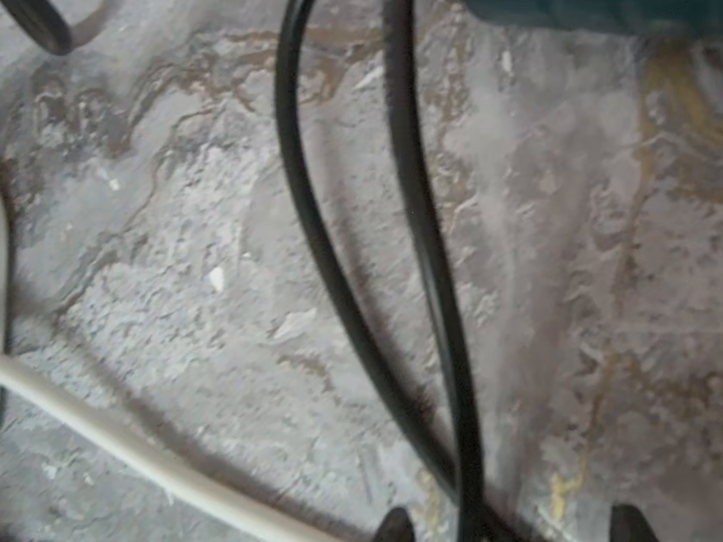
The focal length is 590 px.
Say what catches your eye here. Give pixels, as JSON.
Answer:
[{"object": "cord", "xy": [441, 272]}]

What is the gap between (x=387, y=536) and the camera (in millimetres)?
92

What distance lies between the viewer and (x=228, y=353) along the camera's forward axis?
0.168 meters

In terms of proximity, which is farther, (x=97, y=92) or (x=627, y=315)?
(x=97, y=92)

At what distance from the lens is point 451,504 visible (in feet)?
0.421

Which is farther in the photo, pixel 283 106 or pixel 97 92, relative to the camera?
pixel 97 92

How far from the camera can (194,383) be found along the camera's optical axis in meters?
0.177

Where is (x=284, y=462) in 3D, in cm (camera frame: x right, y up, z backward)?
(-1.6, -4.3, -15.8)

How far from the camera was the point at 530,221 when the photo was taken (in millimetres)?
111

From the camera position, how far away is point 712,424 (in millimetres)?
93

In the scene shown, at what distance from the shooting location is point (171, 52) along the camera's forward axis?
17.1 centimetres

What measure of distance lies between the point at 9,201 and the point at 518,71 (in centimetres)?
18.1

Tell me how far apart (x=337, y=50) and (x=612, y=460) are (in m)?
0.101

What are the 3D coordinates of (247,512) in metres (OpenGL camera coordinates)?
(-0.024, -0.054, -0.160)

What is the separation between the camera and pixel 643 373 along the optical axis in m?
0.100

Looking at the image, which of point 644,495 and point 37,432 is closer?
point 644,495

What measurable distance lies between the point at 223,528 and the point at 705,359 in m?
0.132

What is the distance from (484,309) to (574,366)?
0.84 inches
